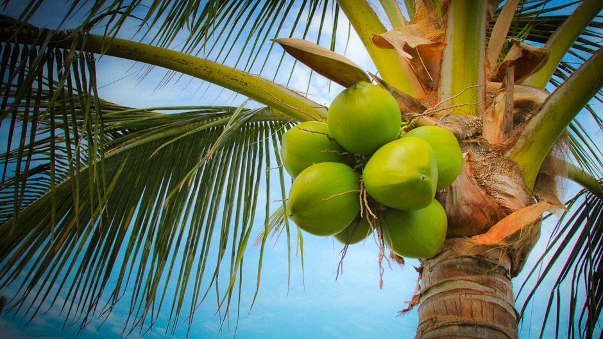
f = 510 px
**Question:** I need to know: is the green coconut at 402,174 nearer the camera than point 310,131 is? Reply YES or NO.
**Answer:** YES

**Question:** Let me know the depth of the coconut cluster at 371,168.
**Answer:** 4 ft

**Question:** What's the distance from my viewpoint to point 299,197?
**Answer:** 5 ft

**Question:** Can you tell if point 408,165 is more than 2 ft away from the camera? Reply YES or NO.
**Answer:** YES

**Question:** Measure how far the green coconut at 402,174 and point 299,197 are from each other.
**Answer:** 1 ft

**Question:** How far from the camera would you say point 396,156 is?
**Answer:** 4 ft

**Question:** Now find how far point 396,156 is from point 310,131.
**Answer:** 1 ft

